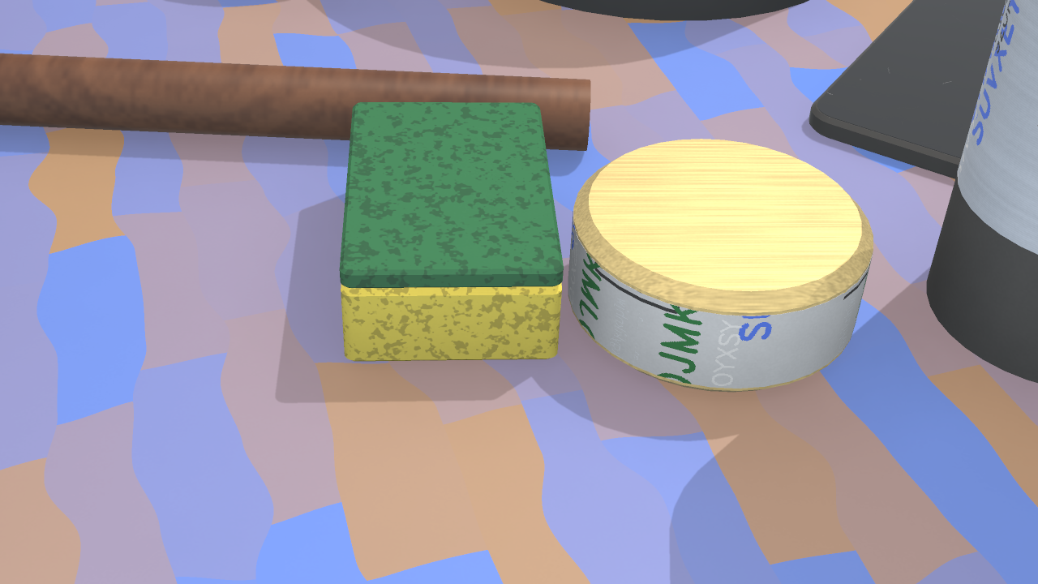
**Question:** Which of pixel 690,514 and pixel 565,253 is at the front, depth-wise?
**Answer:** pixel 690,514

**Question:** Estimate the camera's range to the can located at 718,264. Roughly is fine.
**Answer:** 347 millimetres

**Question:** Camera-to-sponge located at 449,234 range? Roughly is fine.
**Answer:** 358 millimetres

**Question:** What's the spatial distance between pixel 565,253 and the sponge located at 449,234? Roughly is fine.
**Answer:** 61 millimetres

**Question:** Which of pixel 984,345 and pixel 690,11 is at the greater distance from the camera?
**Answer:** pixel 690,11

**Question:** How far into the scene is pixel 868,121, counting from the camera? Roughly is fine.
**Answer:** 466 millimetres

